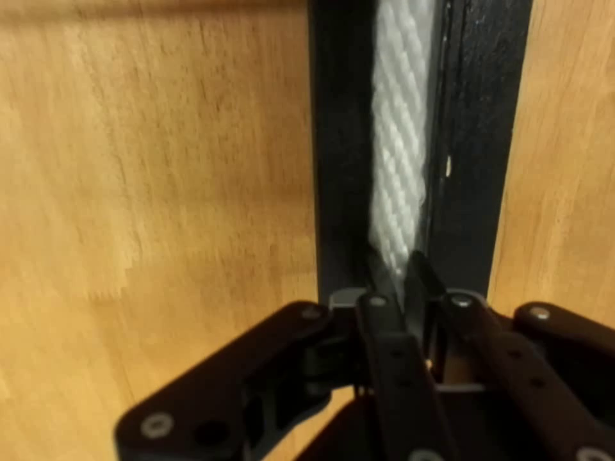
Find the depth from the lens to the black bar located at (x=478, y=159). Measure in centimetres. About 16.0 cm.
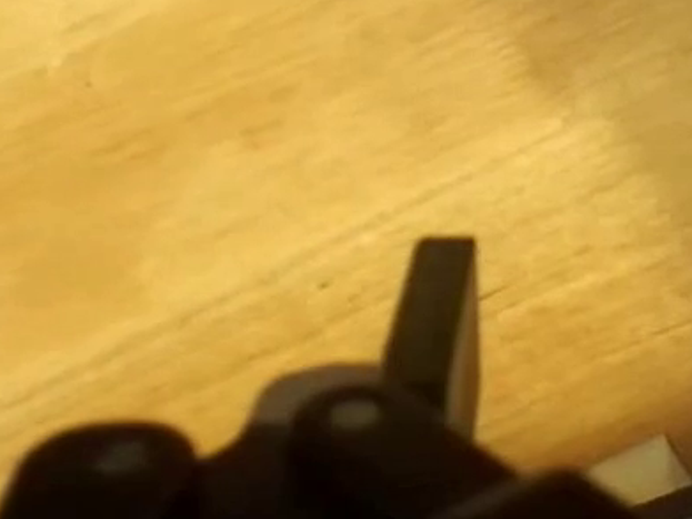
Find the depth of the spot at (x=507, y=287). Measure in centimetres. About 37.3 cm.
